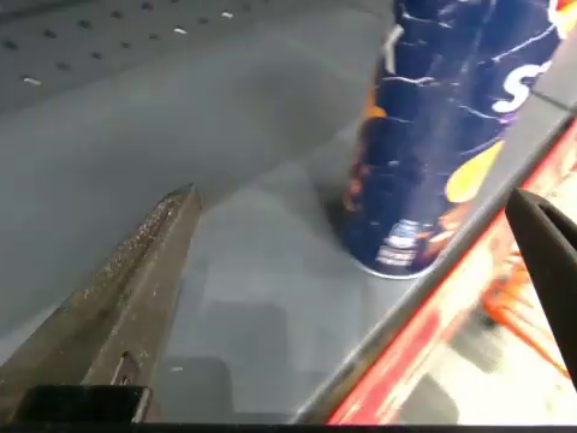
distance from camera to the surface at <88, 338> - 7.3 centimetres
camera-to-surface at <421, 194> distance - 16.3 centimetres
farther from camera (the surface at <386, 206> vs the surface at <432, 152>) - the surface at <386, 206>
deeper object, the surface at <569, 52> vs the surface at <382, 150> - the surface at <569, 52>
